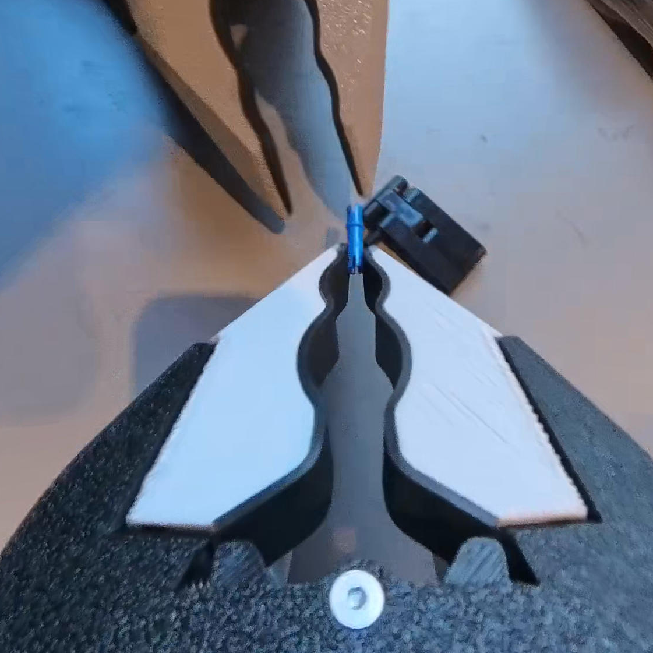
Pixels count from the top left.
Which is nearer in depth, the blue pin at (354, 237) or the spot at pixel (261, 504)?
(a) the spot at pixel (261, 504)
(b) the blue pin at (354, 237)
a
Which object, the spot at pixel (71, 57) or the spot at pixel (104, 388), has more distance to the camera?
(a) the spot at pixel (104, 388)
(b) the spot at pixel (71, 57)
b
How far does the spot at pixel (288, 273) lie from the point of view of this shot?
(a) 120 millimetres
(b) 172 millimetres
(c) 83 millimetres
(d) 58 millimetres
b
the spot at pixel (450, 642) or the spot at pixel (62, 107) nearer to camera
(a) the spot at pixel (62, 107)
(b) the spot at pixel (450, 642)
b
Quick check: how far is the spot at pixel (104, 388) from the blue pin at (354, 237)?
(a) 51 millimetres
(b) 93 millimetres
b
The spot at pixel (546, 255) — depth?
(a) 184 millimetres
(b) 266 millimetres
a
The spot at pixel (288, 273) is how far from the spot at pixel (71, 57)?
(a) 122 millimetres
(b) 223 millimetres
a
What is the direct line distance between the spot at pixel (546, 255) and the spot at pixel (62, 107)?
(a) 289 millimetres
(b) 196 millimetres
b
